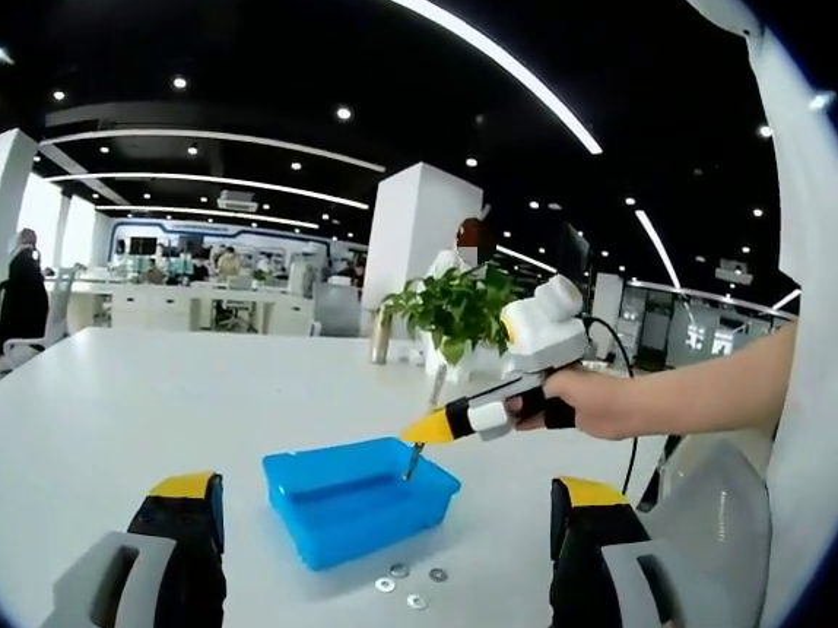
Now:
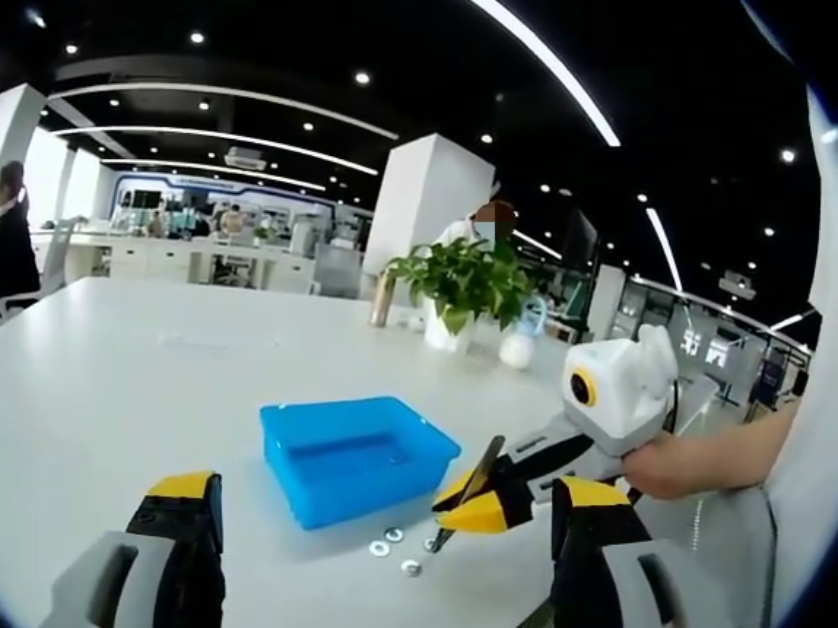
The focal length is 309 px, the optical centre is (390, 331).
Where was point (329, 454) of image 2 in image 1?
[333, 498]
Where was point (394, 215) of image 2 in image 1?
[388, 247]
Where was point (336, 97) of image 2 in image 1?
[321, 134]
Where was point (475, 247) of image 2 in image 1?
[467, 276]
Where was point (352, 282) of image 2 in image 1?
[352, 319]
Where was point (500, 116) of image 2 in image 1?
[482, 137]
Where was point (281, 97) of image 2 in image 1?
[267, 138]
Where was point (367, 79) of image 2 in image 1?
[348, 114]
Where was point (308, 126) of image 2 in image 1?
[296, 165]
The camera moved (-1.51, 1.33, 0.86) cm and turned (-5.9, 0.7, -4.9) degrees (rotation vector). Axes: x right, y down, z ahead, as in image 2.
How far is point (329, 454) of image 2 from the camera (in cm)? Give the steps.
Same point in image 1: (333, 498)
Lens distortion: too large to triangulate
Estimated depth ≈ 30.4 cm
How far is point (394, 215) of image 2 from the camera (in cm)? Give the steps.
Same point in image 1: (388, 247)
Lens distortion: small
With the camera's turn undone = (388, 247) rotated by (5.9, -0.7, 4.9) degrees = (393, 212)
Parallax in y = 212 - 215 = -3 px, too small to triangulate
Estimated depth ≈ 315.5 cm
